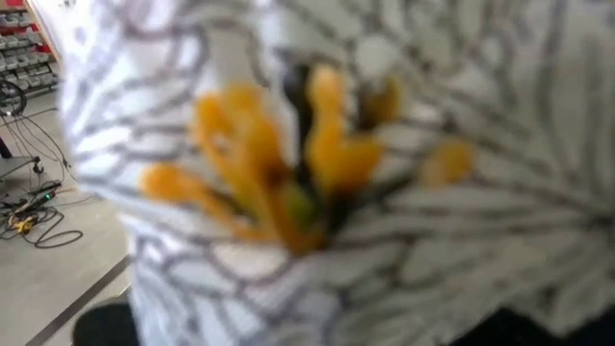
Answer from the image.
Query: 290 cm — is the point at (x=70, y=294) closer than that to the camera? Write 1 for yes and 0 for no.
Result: 1
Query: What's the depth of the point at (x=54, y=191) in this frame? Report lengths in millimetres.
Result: The distance from the camera to the point at (x=54, y=191) is 2278 mm.
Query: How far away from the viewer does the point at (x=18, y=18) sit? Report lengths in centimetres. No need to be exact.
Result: The range from the camera to the point at (x=18, y=18) is 437 cm.
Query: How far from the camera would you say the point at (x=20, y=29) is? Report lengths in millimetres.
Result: The point at (x=20, y=29) appears at a camera distance of 4393 mm.
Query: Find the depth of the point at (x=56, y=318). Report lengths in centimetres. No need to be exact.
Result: The z-distance from the camera to the point at (x=56, y=318) is 136 cm.
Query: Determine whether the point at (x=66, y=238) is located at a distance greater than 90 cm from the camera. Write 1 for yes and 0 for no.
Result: 1
